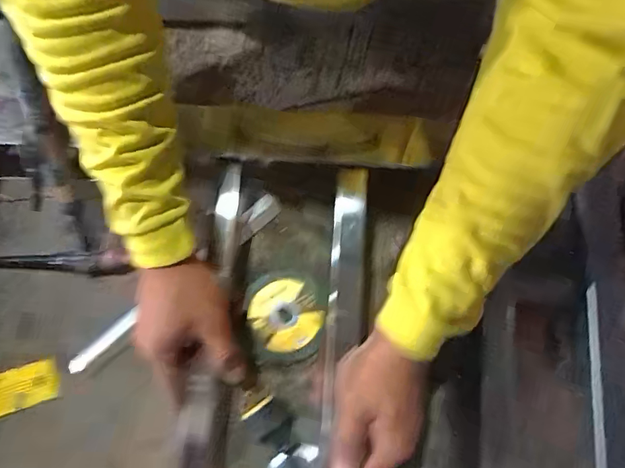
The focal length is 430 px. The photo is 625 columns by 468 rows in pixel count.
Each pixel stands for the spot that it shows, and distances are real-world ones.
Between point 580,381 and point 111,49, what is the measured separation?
41.4 centimetres

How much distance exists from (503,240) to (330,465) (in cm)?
22.3

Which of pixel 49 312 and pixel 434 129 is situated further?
pixel 434 129

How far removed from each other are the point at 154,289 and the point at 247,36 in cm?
30.1

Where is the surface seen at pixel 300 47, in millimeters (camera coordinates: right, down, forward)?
(-14, -201, 480)

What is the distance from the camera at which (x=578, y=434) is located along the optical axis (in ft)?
1.081

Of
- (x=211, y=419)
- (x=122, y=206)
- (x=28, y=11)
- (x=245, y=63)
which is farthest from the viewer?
(x=245, y=63)

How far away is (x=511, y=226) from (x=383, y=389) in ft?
0.490

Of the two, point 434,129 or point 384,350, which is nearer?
point 384,350

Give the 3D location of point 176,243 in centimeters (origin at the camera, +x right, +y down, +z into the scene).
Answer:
(-10.8, 0.8, 33.5)

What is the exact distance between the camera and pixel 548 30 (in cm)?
26.1

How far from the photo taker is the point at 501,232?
300 millimetres

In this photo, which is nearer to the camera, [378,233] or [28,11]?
[28,11]

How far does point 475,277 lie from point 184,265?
0.733ft

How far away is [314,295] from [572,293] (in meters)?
0.215

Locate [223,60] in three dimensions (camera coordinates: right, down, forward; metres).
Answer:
(-0.099, -0.190, 0.481)

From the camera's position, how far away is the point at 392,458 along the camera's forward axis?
1.079 feet

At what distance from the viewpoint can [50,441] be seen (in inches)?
15.55

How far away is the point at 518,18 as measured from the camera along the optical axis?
27.8cm

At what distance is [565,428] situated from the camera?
0.336 metres

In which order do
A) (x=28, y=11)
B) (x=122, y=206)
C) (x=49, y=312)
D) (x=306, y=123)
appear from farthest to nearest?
(x=306, y=123)
(x=49, y=312)
(x=122, y=206)
(x=28, y=11)

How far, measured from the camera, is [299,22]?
0.482m

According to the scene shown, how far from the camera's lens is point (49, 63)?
10.66 inches
